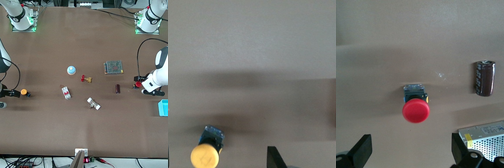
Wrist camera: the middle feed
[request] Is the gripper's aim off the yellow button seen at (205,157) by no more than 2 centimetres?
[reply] No
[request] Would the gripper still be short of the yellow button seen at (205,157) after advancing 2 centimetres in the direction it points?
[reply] Yes
